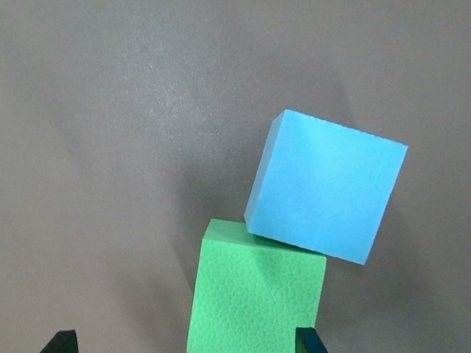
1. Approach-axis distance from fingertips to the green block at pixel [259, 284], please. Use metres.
0.016 metres
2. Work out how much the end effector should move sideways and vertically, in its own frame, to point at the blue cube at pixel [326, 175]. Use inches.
2.6 inches right, 2.8 inches up
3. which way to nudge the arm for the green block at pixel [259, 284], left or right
right
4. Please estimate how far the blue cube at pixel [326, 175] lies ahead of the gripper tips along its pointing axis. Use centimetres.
1.7 centimetres
